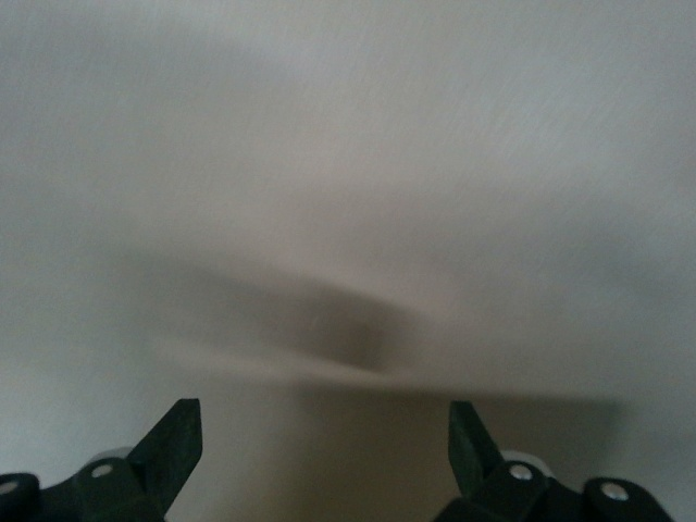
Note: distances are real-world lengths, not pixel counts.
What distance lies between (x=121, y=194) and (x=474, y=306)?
14.8 centimetres

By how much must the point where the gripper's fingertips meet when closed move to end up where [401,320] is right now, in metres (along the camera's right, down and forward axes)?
(0.032, -0.039, 0.016)

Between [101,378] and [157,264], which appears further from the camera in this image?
[101,378]

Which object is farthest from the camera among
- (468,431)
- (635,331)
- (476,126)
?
(635,331)

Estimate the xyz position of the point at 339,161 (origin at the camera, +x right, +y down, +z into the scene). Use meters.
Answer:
(-0.004, -0.038, 0.156)

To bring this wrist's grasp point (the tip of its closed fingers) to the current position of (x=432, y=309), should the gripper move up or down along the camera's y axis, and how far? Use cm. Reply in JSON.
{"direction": "up", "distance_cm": 4.4}

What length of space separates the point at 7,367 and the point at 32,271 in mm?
52

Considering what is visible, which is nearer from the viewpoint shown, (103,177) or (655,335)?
(103,177)

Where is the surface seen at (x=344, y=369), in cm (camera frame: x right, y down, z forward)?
(-0.3, 4.6, 18.9)

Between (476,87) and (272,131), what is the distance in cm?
7.4

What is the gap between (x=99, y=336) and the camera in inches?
7.16

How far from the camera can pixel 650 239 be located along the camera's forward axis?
167 mm

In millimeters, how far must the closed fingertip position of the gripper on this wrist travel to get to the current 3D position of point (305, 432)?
44

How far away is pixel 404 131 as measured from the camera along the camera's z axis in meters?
0.152

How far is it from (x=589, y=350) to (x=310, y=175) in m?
0.144

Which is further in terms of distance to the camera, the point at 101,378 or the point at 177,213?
the point at 101,378

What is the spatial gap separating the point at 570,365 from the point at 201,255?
16.8cm

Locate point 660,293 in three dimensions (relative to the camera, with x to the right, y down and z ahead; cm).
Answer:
(13.0, 1.2, 17.6)

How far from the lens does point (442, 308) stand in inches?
7.00

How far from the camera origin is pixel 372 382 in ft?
0.628

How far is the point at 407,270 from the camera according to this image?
0.171m

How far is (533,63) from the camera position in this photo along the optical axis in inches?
5.66

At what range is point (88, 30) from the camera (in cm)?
14.0

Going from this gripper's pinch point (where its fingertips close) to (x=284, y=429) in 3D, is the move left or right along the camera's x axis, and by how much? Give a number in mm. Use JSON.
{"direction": "left", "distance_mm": 22}

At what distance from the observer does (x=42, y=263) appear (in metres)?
0.169

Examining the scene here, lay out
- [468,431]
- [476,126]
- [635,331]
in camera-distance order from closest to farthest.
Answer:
[468,431]
[476,126]
[635,331]

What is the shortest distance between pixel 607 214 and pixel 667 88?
4.7 cm
